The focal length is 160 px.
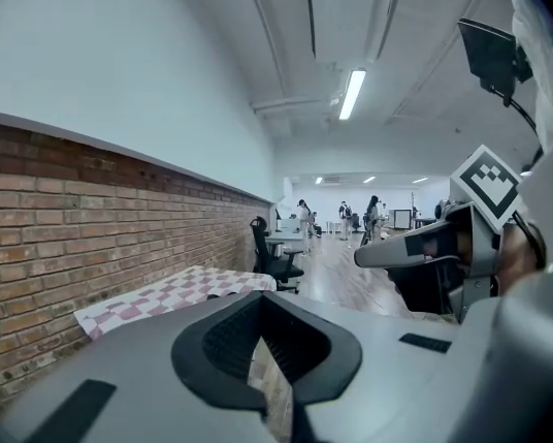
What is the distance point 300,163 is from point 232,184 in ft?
8.351

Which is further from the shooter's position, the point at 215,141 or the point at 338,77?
the point at 338,77

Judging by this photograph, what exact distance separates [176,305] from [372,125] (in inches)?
183.19

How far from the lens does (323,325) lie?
7.0 centimetres

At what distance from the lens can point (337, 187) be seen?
5.557m

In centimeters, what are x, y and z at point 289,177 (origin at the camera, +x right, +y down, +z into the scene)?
(31.9, -106.1, 365.0)

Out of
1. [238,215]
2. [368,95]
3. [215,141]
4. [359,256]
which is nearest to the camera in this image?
[359,256]

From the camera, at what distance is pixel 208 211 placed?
1296 mm

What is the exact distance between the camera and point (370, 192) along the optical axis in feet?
17.423

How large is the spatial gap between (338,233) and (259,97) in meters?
5.099

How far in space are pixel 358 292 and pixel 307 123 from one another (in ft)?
11.595

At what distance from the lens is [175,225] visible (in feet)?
2.974

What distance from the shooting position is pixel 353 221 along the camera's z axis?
5394 millimetres

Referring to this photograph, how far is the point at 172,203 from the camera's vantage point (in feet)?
2.874

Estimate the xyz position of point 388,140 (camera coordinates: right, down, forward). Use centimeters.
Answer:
(274.7, -189.3, 312.8)

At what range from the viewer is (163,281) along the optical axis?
0.742 meters

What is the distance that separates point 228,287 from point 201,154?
895 millimetres

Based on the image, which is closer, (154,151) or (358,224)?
(154,151)

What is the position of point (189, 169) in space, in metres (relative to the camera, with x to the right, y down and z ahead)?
(-0.540, -0.323, 0.850)

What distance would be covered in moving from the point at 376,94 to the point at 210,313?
11.774 feet

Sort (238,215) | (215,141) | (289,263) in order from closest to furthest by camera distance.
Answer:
1. (215,141)
2. (289,263)
3. (238,215)

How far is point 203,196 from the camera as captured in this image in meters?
1.214

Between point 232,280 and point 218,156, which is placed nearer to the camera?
point 232,280
